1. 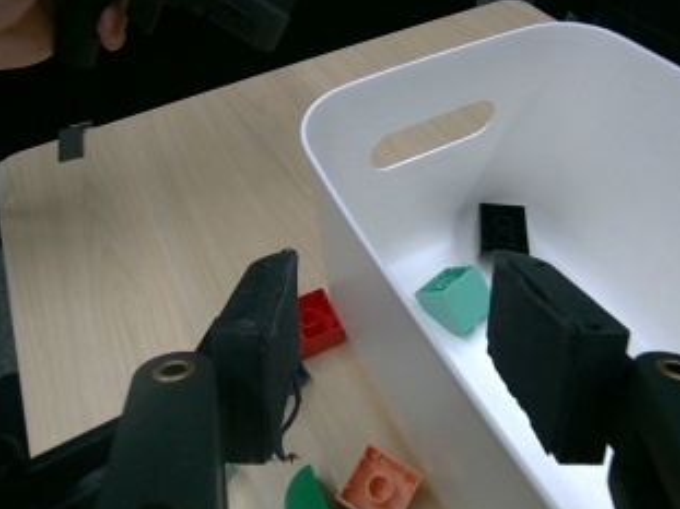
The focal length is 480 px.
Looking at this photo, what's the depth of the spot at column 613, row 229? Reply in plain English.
11.3 inches.
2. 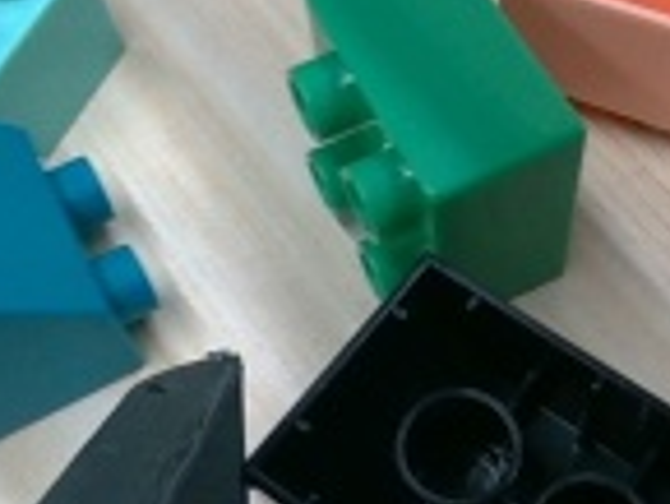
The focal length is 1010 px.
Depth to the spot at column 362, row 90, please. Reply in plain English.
The spot at column 362, row 90 sits about 4.5 inches away.
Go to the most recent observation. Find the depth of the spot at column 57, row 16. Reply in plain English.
I'd estimate 5.8 inches.
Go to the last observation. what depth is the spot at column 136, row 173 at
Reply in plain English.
It's 5.9 inches away.
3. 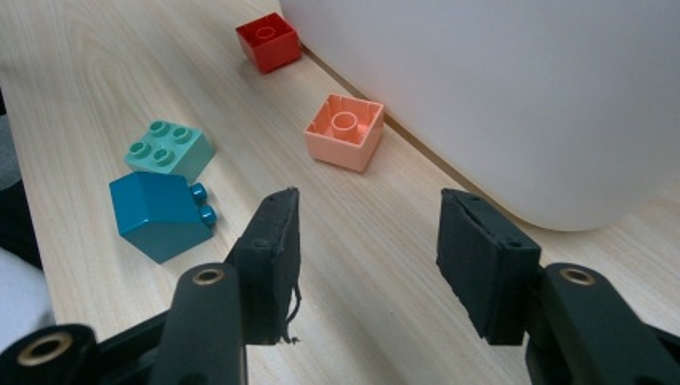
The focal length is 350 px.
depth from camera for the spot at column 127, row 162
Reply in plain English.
Its depth is about 7.2 inches.
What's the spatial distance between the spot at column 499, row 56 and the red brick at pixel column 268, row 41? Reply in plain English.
The distance is about 6.6 inches.
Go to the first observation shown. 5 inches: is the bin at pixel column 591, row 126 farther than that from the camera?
Yes
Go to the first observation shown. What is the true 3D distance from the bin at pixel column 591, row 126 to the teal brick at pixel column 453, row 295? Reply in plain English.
Just about 5.0 inches.
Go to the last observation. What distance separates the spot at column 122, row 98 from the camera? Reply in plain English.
The depth is 9.5 inches.
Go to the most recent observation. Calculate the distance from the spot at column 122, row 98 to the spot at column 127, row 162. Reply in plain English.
I'd say 3.5 inches.
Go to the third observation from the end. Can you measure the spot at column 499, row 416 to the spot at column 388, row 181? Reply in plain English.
About 5.9 inches.
